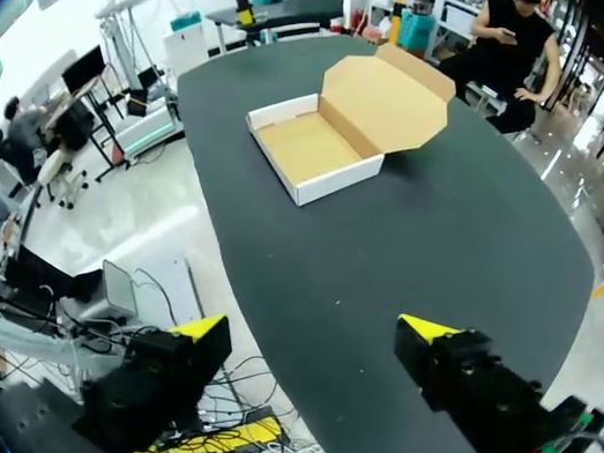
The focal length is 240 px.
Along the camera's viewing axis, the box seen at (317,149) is 38.9 cm out.
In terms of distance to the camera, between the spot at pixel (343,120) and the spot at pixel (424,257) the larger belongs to the spot at pixel (343,120).
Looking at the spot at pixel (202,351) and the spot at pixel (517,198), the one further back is the spot at pixel (517,198).
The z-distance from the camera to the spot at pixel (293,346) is 24.6 cm.
